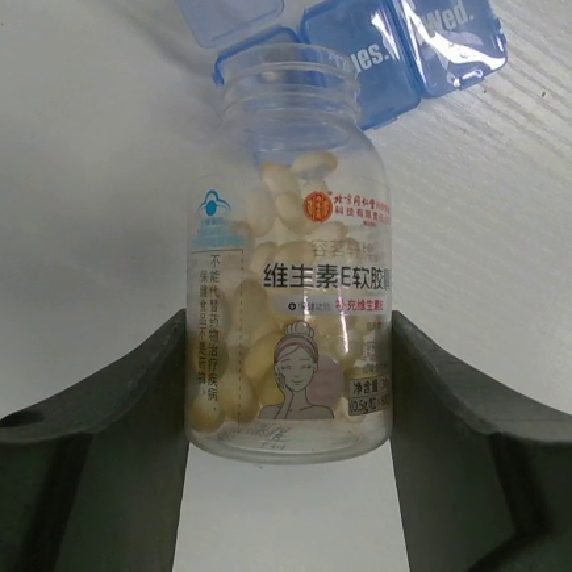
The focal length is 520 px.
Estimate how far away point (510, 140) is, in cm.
18.3
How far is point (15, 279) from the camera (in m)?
0.184
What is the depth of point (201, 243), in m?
0.115
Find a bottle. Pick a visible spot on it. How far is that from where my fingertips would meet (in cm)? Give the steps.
Where the fingertips would meet: pixel (293, 321), depth ≈ 14.9 cm
Bottle: pixel (291, 250), depth ≈ 10.7 cm
Ahead = object depth - fingertip depth = 10.7 - 14.9 = -4.2 cm
Right of the fingertips ≈ 0.0 cm
Down from the fingertips ≈ -2.0 cm
Distance = √(ahead² + right² + down²) = √((-4.2)² + 0.0² + (-2.0)²) = 4.7 cm
